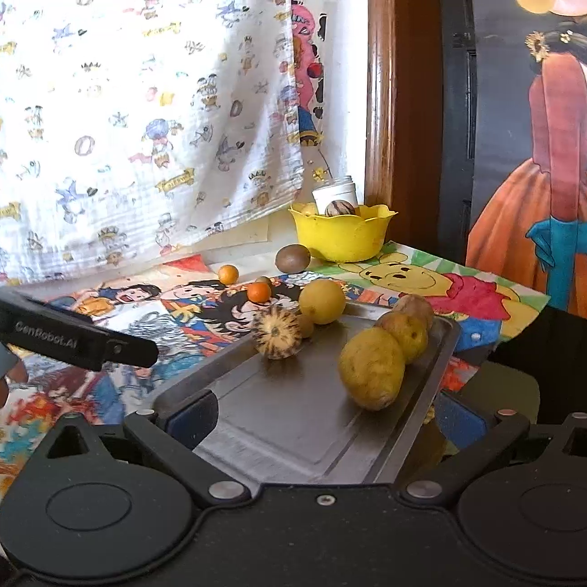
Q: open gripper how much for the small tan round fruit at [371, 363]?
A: 0.051 m
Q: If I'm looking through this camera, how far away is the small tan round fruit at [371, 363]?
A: 0.245 m
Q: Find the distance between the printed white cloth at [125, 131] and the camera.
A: 0.401 m
